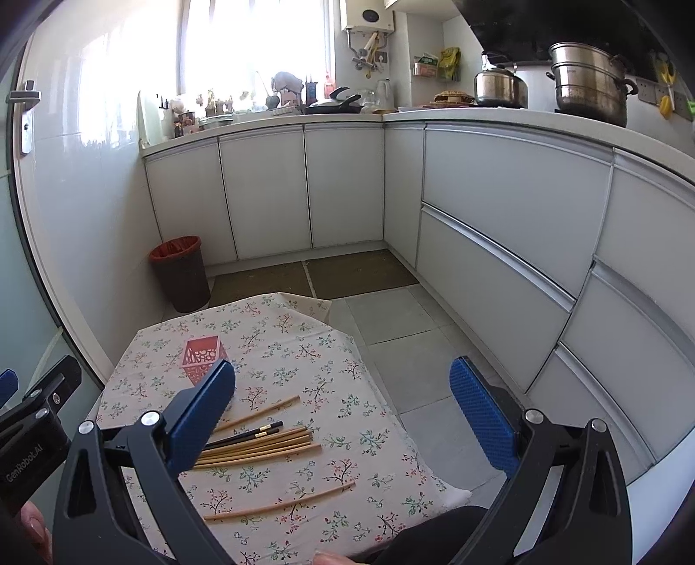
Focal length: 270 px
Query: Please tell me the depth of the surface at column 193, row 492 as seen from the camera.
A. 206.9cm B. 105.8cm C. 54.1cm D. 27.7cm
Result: D. 27.7cm
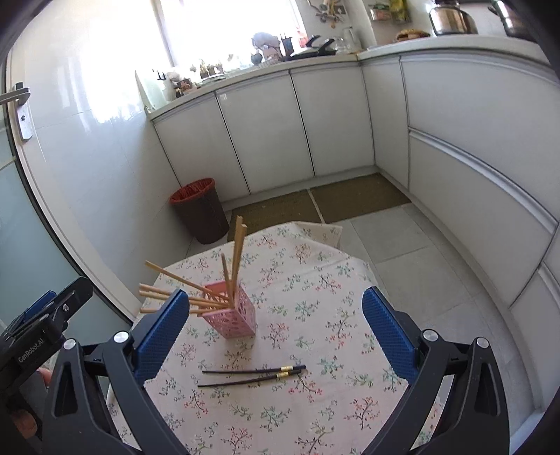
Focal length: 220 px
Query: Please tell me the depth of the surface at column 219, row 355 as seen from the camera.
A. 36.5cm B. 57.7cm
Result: A. 36.5cm
